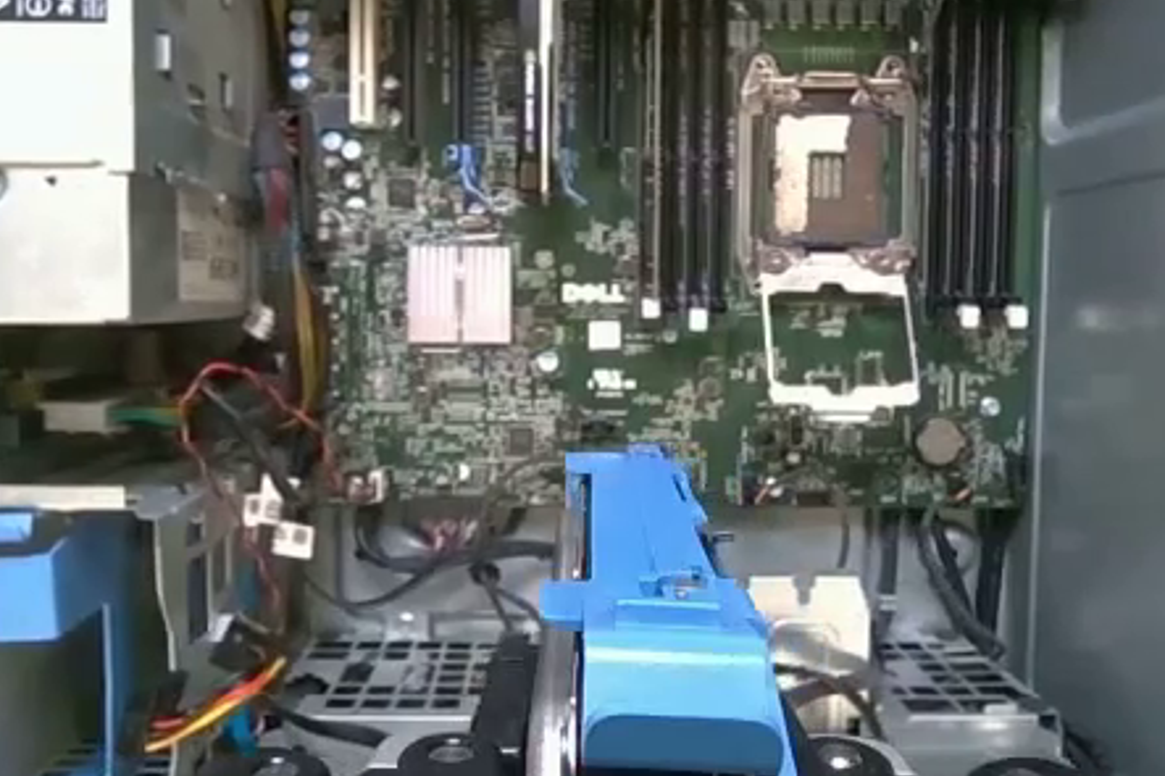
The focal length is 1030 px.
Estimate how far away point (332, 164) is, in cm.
43.2
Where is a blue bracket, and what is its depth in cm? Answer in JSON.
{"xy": [677, 666], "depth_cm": 9.8}
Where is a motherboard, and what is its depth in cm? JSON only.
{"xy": [669, 127], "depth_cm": 43.9}
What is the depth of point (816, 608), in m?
0.372
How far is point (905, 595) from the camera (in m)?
0.471
